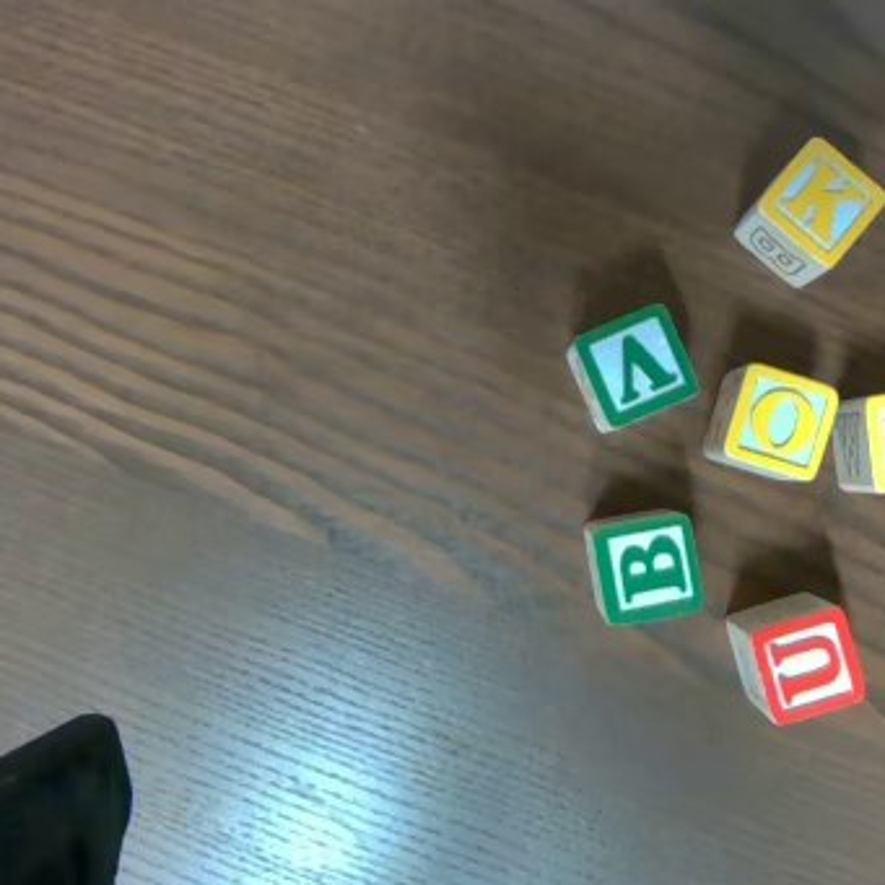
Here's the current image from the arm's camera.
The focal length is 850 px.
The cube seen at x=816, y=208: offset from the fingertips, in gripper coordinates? Right 8.9cm, up 3.0cm, forward 19.5cm.
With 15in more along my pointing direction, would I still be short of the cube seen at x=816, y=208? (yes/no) No.
